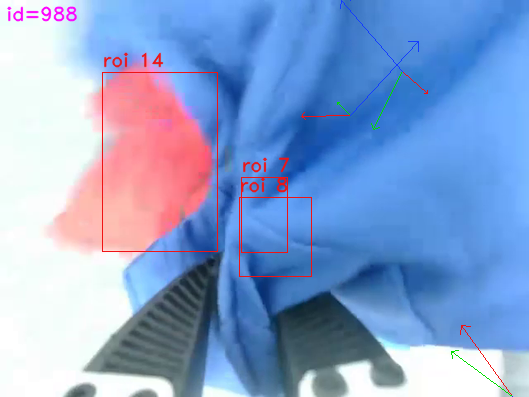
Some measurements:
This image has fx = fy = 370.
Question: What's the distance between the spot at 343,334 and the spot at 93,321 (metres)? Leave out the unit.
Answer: 0.19

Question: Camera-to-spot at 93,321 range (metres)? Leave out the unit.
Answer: 0.23

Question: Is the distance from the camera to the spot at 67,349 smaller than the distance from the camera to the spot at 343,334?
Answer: nope

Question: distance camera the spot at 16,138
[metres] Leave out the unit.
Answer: 0.21

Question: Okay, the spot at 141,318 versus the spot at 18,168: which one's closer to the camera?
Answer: spot at 141,318

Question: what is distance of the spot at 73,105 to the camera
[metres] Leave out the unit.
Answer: 0.20

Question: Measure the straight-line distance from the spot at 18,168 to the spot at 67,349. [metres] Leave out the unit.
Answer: 0.11

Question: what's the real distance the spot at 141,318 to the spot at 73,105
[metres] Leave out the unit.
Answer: 0.15

